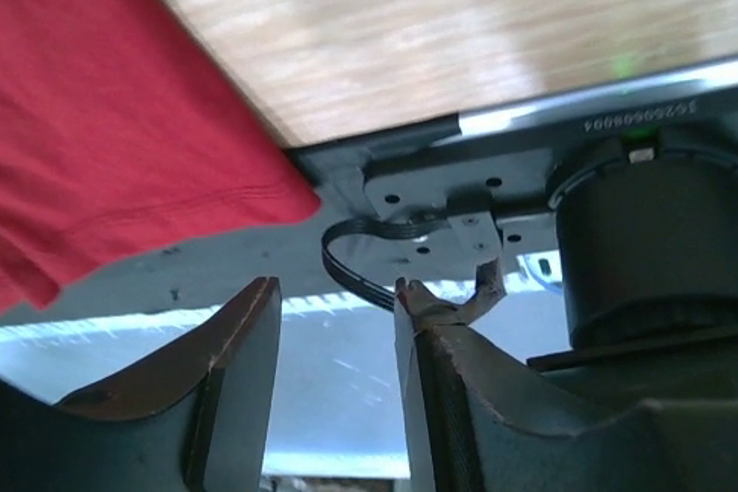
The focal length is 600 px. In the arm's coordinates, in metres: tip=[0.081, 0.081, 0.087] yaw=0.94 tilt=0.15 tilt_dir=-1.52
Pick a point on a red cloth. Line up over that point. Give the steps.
Red cloth: pixel (52, 133)
Spot straight below the gripper: (367, 67)
Offset right in the picture ≈ -0.121 m
Offset up in the picture ≈ -0.039 m
Picture right, in the arm's axes = (cos(yaw), sin(yaw)) = (cos(0.94), sin(0.94)) = (0.590, 0.808)
Picture up, in the arm's axes = (-sin(yaw), cos(yaw)) = (-0.808, 0.590)
Move = offset right × picture right + offset up × picture up = -0.121 × (0.590, 0.808) + (-0.039) × (-0.808, 0.590) = (-0.040, -0.121) m
Target = tip + move = (0.081, 0.081) + (-0.040, -0.121) = (0.041, -0.040) m
Length of the move = √((-0.040)² + (-0.121)²) = 0.127 m
Already lined up (within 0.02 m)? 0.127 ≥ 0.02, so no
